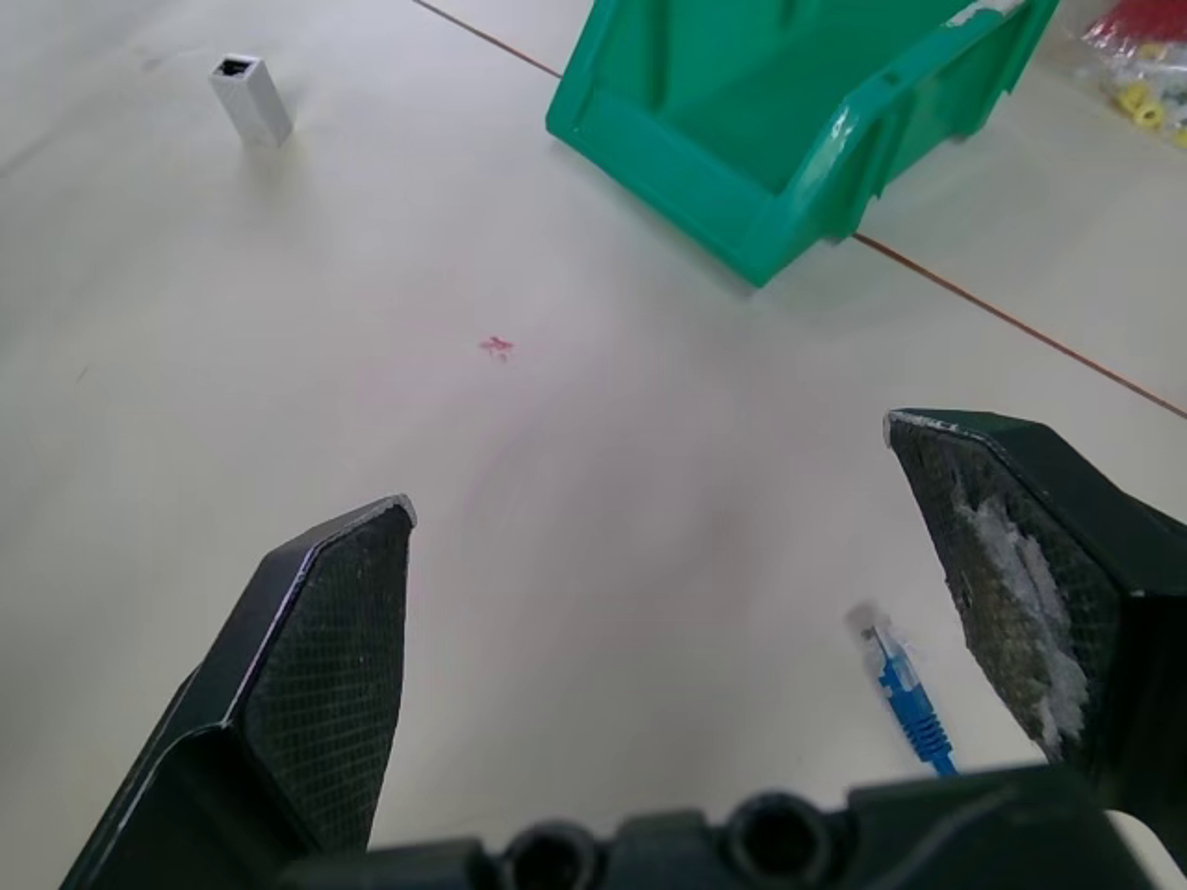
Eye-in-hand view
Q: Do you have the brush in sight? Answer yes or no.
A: No.
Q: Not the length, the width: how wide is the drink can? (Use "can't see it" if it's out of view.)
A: can't see it
